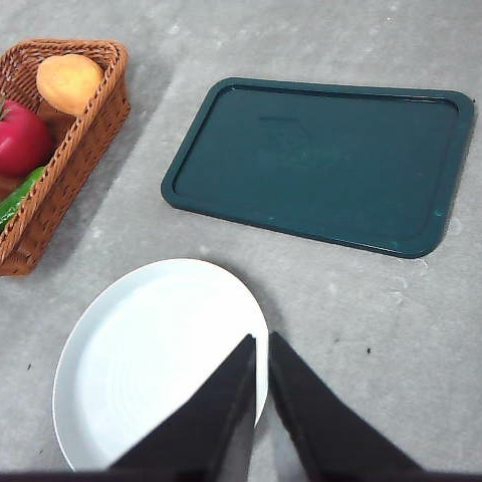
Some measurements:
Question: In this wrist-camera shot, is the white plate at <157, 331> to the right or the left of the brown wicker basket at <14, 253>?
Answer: right

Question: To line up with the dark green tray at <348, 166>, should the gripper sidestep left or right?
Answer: right

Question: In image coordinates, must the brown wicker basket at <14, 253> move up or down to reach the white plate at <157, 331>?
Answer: down

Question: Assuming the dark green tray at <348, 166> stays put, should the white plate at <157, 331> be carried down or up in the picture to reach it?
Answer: up

